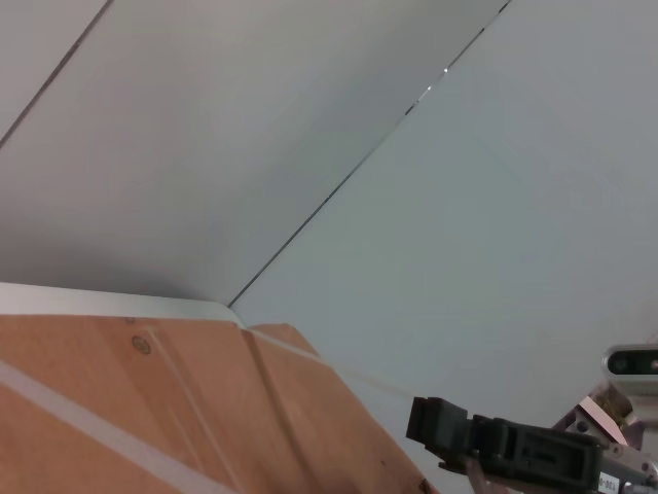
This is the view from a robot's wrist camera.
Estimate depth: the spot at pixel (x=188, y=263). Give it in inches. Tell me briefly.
Looking through the camera, the spot at pixel (x=188, y=263) is about 30.8 inches away.
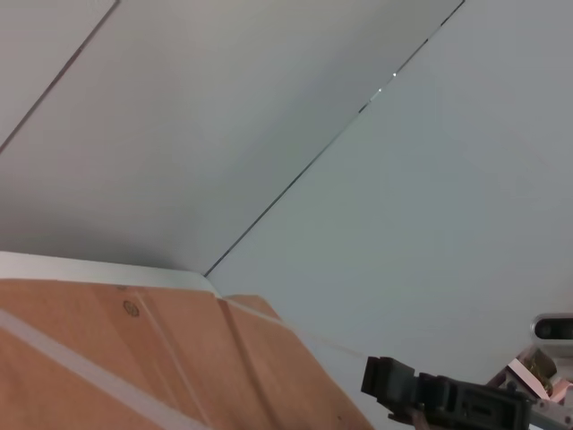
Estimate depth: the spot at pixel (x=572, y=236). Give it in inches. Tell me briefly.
Looking through the camera, the spot at pixel (x=572, y=236) is about 26.0 inches away.
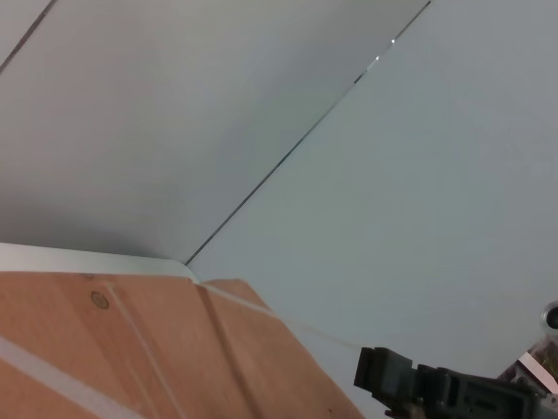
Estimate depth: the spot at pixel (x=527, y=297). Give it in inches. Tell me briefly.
Looking through the camera, the spot at pixel (x=527, y=297) is about 26.8 inches away.
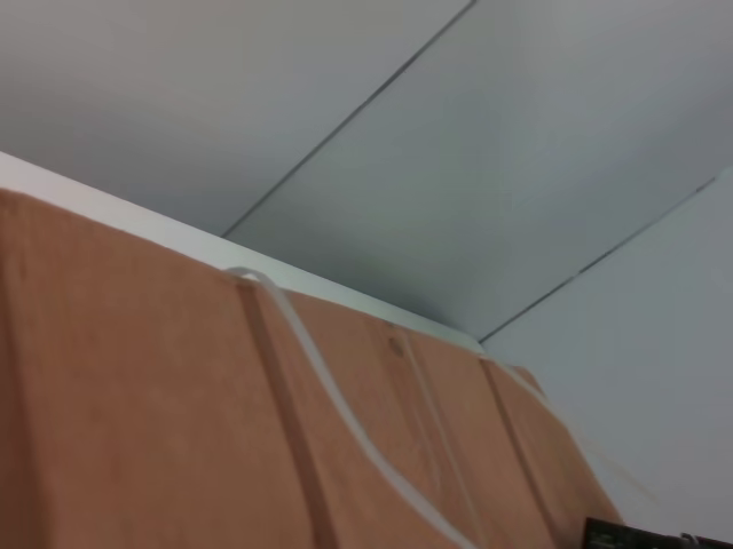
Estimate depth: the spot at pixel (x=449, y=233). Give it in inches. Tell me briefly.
Looking through the camera, the spot at pixel (x=449, y=233) is about 30.2 inches away.
